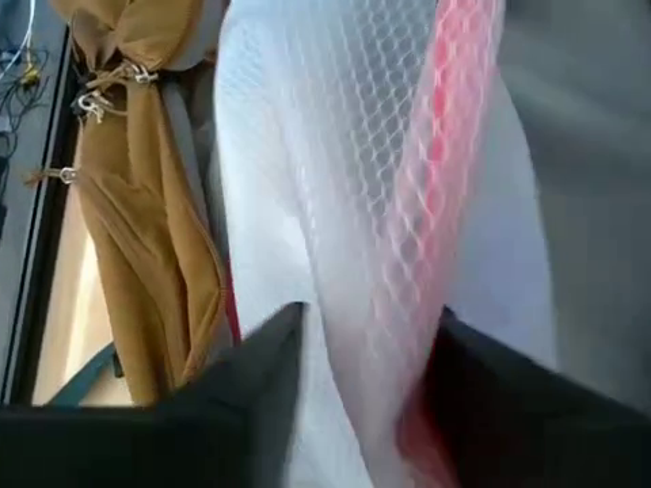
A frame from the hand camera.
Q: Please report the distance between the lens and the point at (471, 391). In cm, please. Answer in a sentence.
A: In camera coordinates, the point at (471, 391) has a depth of 7.3 centimetres.
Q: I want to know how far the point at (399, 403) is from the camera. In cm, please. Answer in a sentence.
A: The distance from the camera to the point at (399, 403) is 8.7 centimetres.
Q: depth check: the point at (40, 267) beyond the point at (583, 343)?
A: Yes.
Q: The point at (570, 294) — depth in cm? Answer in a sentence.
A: As far as I can tell, the point at (570, 294) is 19.8 centimetres from the camera.
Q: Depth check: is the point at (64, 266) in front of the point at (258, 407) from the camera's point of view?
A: No.
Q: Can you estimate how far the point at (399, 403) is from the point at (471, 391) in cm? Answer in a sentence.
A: The actual distance between the point at (471, 391) and the point at (399, 403) is close to 1.8 centimetres.
